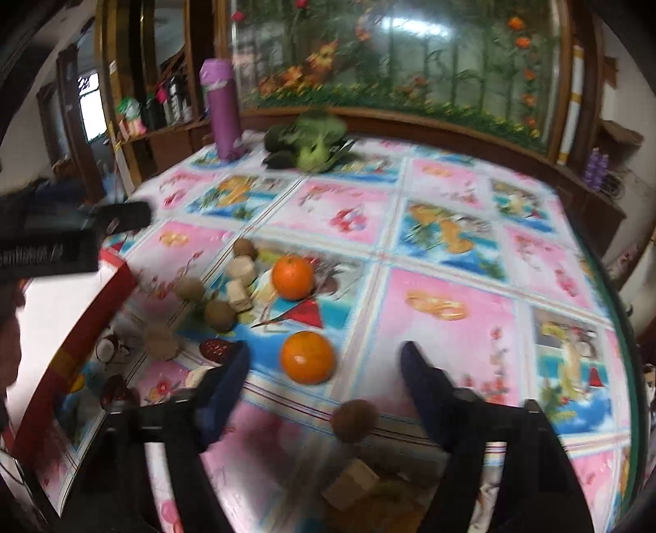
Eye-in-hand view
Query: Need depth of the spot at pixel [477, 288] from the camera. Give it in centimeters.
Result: 20.0
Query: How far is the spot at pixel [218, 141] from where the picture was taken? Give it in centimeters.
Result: 42.4
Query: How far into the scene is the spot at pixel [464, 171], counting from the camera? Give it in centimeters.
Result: 37.6
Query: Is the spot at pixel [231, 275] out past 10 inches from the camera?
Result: nope
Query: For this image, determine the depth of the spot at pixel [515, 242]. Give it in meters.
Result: 0.254
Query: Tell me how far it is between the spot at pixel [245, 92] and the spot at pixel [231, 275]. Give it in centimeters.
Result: 143.0
